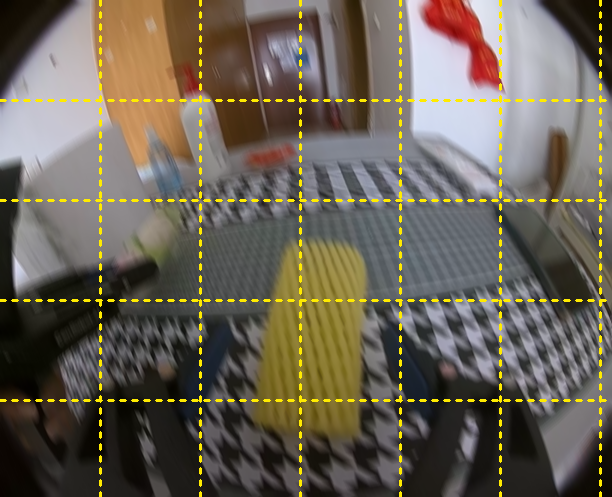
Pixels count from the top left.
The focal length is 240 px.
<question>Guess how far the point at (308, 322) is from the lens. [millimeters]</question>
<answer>About 114 millimetres.</answer>
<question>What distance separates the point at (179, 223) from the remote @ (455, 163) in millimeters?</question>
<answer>About 354 millimetres.</answer>
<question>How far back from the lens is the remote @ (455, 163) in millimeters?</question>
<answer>About 265 millimetres.</answer>
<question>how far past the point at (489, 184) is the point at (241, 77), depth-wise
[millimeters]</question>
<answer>About 1789 millimetres.</answer>
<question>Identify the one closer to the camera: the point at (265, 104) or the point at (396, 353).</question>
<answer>The point at (396, 353).</answer>
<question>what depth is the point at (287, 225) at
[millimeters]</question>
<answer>About 228 millimetres.</answer>
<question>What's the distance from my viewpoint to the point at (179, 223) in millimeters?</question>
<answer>About 186 millimetres.</answer>
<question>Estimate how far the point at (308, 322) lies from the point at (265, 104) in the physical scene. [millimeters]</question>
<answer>About 3848 millimetres.</answer>
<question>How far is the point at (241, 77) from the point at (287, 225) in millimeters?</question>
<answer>About 2835 millimetres.</answer>
